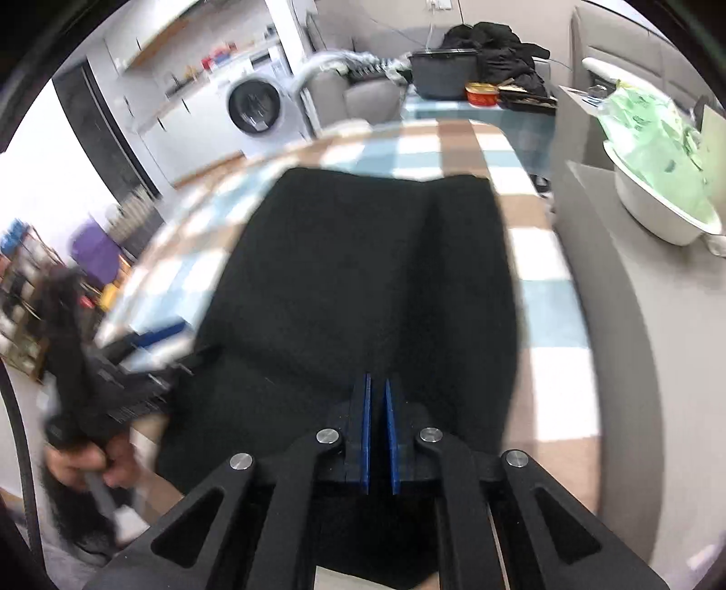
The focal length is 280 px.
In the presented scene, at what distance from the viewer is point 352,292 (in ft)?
0.735

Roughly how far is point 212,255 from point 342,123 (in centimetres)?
164.2

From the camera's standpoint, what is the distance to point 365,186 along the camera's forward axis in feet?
0.989

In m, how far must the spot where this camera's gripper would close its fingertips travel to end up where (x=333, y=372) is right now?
0.069

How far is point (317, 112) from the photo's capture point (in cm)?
146.2

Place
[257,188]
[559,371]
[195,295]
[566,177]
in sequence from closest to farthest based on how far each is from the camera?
[559,371] < [566,177] < [195,295] < [257,188]

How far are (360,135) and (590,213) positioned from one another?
463mm

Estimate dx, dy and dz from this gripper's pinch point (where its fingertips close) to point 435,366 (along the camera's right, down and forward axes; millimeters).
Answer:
(40, -2, 49)

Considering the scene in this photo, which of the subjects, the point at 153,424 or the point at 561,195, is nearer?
the point at 153,424

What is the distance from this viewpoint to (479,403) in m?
0.161

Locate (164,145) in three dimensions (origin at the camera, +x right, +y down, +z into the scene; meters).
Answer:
(-2.258, -1.819, 1.944)

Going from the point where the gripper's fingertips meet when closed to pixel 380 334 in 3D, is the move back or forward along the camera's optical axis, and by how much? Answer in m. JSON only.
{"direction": "forward", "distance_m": 0.069}

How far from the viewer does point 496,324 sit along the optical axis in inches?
7.47

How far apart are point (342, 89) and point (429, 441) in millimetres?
1939

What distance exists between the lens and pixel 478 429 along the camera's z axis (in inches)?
6.01

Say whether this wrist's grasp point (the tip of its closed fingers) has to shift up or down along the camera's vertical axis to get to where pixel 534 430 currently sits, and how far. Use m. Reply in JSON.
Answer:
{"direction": "down", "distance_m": 0.044}

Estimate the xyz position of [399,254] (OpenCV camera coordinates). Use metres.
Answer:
(0.023, -0.051, 0.235)

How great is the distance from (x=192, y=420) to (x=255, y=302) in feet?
0.399

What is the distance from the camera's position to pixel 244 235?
0.291 meters

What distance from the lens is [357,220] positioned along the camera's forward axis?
0.272m

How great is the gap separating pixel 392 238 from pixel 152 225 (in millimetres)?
1775

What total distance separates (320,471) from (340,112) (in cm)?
195.2

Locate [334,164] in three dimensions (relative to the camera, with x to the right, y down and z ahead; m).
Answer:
(-0.066, -0.254, 0.424)

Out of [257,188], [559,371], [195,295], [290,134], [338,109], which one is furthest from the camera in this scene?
[290,134]

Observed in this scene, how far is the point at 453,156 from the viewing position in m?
0.363

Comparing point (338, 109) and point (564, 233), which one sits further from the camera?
point (338, 109)

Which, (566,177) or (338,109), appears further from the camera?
(338,109)
